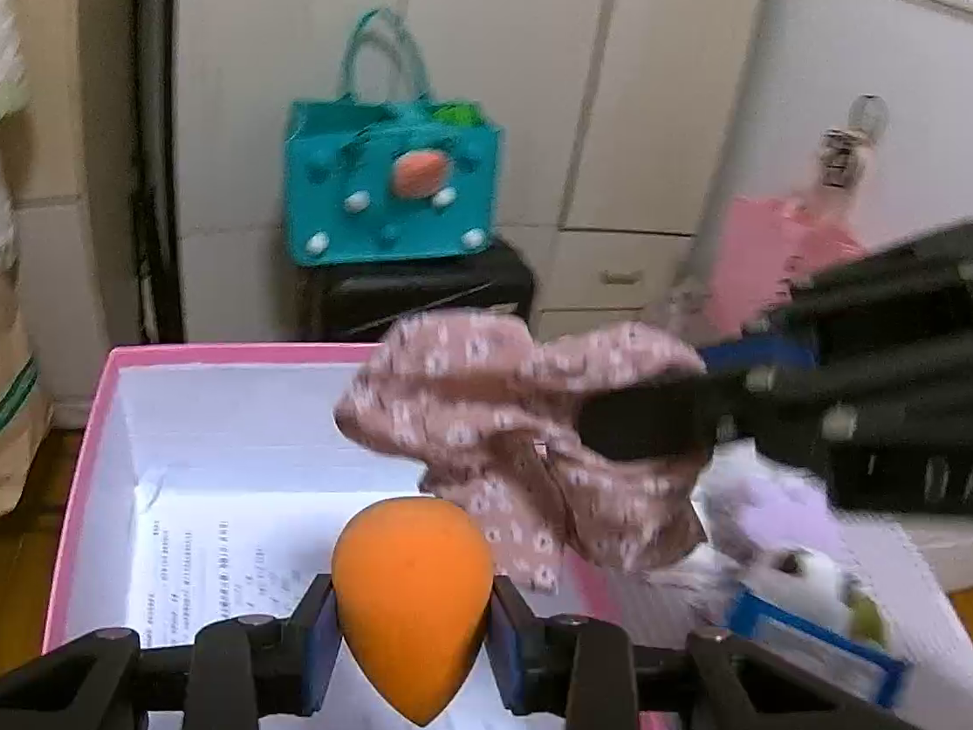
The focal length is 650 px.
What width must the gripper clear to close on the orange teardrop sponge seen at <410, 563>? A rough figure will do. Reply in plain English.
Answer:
The true width of the orange teardrop sponge seen at <410, 563> is 0.03 m.
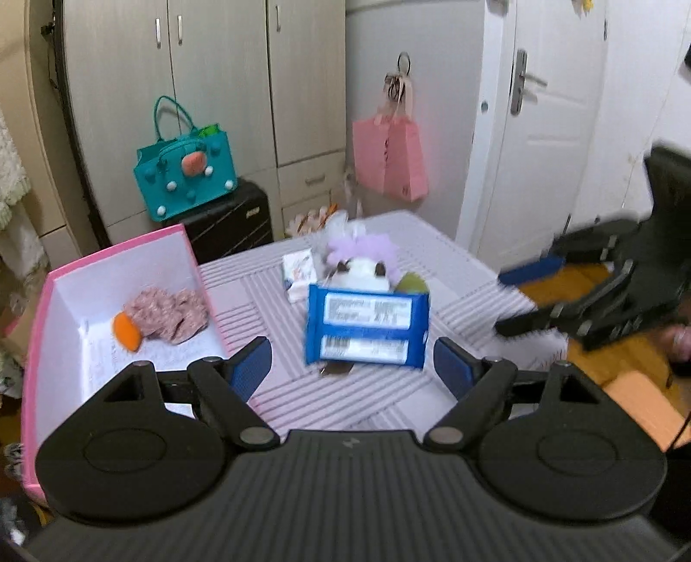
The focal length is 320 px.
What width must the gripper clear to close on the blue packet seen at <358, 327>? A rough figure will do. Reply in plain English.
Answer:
The true width of the blue packet seen at <358, 327> is 0.07 m.
